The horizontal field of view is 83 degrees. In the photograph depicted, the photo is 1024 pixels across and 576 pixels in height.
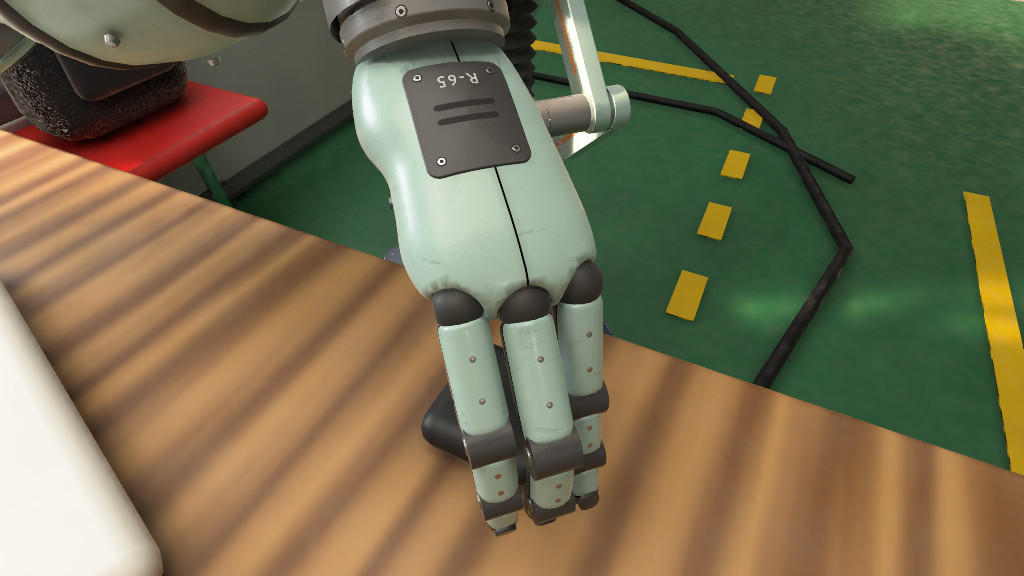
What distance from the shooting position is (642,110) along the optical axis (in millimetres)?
2286

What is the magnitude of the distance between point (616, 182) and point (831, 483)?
1.69 meters

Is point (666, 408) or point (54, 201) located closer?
point (666, 408)

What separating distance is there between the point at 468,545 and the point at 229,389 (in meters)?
0.17

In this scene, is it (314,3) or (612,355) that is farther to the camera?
(314,3)

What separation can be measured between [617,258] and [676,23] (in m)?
1.99

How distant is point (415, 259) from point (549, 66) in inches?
103.36

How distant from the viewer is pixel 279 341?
0.35 metres

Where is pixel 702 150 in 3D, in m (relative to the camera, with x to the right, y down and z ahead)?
(0.682, -0.492, 2.059)

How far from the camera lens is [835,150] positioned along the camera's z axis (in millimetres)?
2062

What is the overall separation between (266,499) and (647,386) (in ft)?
0.68

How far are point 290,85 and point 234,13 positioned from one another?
1.84m

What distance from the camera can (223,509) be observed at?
27.6cm

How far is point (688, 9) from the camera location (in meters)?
3.18

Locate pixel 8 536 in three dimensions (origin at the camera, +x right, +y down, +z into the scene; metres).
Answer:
(-0.210, 0.104, 0.240)

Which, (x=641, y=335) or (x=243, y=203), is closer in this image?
(x=641, y=335)

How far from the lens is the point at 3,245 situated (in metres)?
0.42

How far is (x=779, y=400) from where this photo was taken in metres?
0.32

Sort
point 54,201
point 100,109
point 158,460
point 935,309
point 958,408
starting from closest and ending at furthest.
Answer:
point 158,460, point 54,201, point 100,109, point 958,408, point 935,309

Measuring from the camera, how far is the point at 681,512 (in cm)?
27.5

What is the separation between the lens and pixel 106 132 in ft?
3.91

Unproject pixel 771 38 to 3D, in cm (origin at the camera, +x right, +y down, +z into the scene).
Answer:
(129.1, -124.1, 286.1)

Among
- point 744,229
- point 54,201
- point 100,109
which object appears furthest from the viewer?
point 744,229
